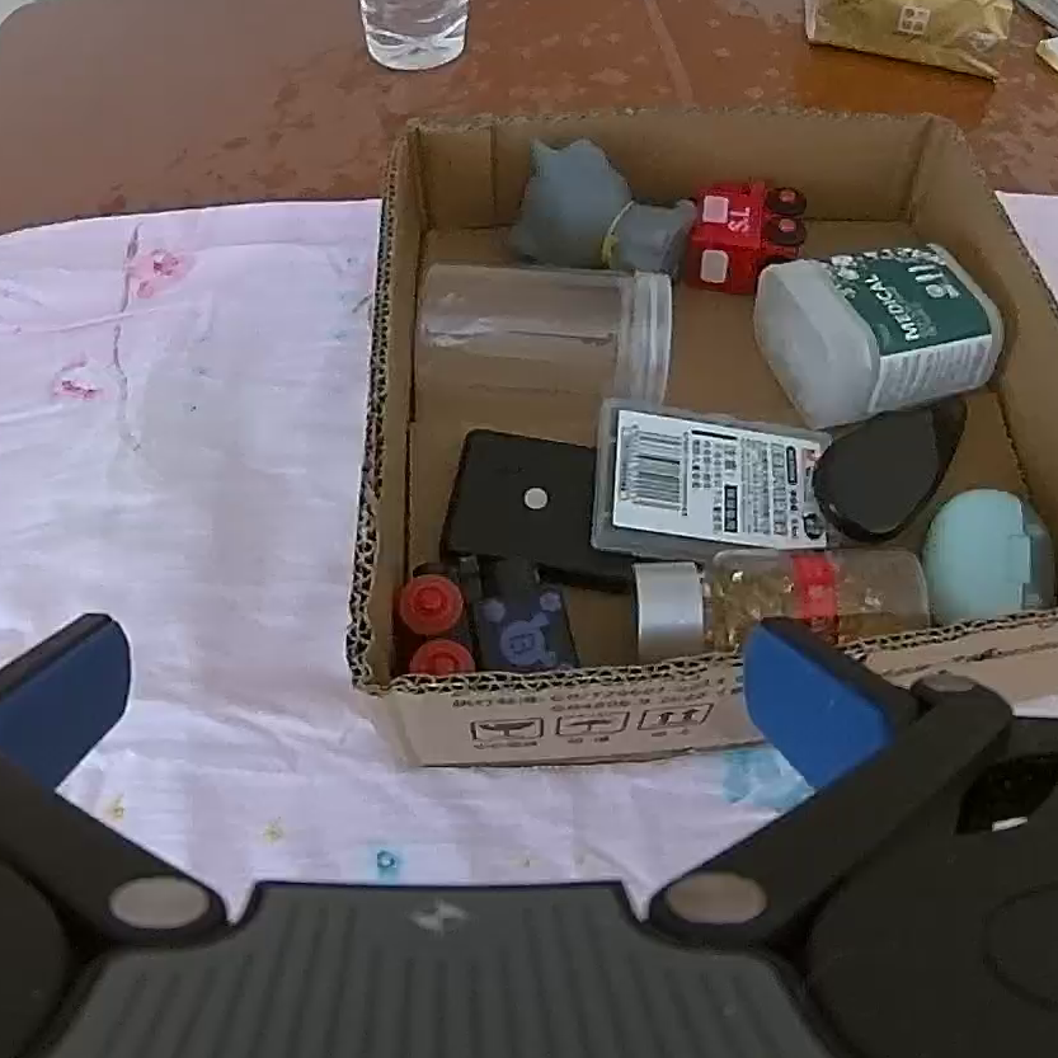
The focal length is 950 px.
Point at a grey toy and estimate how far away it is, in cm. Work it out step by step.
Pixel: (578, 220)
Opposite edges: (526, 192), (687, 232)
Apparent size = √((687 - 526)² + (232 - 192)²) = 166 px
Actual size ≈ 6.8 cm
Distance from the camera = focal length · actual size / apparent size = 950 · 6.8 / 166 = 38.9 cm
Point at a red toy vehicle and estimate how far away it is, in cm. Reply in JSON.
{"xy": [748, 225], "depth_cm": 37.6}
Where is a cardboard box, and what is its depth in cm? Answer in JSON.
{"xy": [882, 179], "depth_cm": 40.0}
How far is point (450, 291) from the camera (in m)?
0.333
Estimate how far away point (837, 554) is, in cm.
26.7
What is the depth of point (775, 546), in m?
0.299
